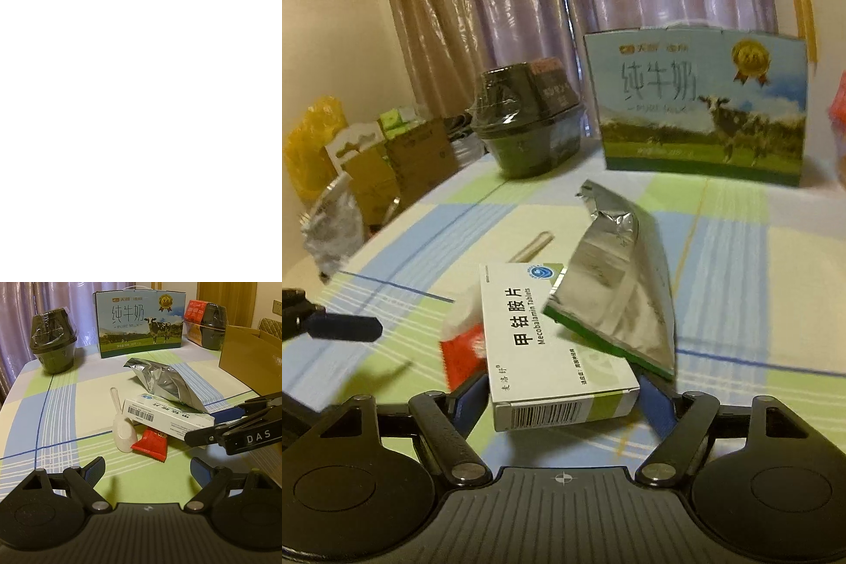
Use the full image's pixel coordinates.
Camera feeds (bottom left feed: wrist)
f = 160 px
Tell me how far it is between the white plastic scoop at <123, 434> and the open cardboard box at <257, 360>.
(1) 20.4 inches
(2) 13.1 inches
2
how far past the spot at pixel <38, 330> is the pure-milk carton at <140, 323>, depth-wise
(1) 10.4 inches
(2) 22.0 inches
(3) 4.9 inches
3
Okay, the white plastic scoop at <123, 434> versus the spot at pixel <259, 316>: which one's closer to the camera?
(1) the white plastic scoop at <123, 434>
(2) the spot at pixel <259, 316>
1
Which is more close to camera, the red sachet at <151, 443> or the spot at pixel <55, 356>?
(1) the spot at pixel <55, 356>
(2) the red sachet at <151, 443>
2
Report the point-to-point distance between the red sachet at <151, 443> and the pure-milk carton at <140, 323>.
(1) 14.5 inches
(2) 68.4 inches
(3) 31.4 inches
1
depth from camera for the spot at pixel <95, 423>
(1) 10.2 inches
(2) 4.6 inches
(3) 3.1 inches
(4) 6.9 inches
1
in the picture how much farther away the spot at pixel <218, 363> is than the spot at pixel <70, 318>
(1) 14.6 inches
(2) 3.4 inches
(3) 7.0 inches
2
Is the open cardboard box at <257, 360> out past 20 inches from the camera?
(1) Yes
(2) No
2
